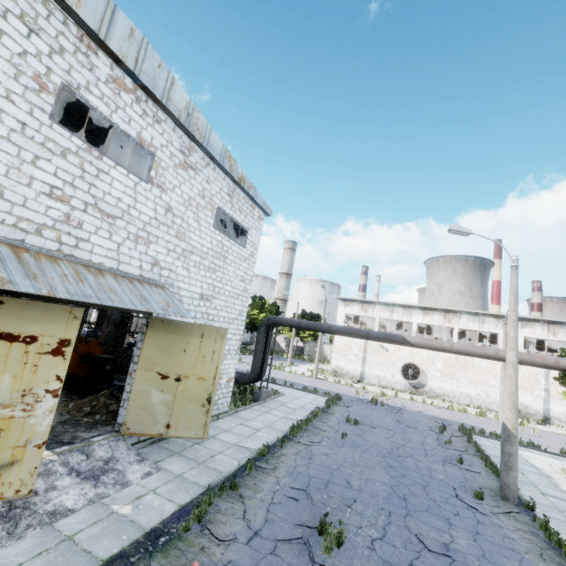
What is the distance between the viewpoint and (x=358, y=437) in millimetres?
14055

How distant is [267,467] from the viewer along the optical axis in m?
9.25

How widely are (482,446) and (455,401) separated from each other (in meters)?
15.3

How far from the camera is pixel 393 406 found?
908 inches

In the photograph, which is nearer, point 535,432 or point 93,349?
point 93,349

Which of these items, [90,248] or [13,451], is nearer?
[13,451]

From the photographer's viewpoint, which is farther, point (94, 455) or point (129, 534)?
point (94, 455)

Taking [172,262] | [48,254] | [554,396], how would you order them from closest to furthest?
[48,254]
[172,262]
[554,396]

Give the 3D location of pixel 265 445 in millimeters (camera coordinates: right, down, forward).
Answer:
(-650, 6115, 10664)

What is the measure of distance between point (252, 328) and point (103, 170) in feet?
129

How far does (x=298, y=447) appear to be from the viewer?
37.7 feet

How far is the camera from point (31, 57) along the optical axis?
6.23 m

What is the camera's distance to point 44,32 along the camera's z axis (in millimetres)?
6410

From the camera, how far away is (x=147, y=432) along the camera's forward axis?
927 centimetres

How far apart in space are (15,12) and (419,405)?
103ft

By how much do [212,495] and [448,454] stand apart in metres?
12.4

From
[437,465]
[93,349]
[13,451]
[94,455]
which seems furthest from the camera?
[93,349]

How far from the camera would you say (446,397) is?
2995cm

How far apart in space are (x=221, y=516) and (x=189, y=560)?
4.68 ft

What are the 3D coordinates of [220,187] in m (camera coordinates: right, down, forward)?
(-2.79, -4.29, 12.66)

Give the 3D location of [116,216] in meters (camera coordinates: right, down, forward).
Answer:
(-4.91, -1.96, 8.33)

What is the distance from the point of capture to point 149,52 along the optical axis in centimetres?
854

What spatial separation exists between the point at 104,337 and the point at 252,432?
11.9 m
